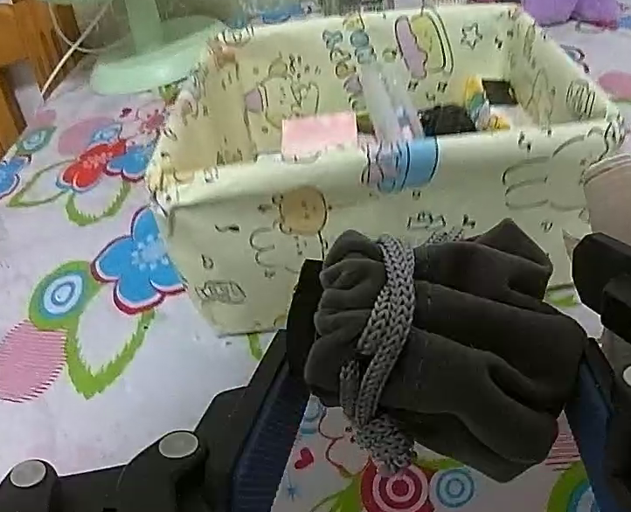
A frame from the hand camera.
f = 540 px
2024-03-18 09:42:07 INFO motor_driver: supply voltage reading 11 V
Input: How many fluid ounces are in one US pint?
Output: There are 16 US fluid ounces in one US pint.
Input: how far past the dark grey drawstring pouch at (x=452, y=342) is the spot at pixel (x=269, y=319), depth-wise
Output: 155 millimeters
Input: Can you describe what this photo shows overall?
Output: A black gripper holds a dark grey drawstring pouch above a table with a colourful floral tablecloth. Behind it is a pale yellow fabric-covered bin with cartoon drawings, holding several small items. A light green round base stands further back on the left.
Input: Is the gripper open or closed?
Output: It is closed around something it is holding, with its jaws kept apart by the object.
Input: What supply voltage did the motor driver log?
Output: 11 V
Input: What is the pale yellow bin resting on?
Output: The bin is on a table covered with a flower-patterned cloth.
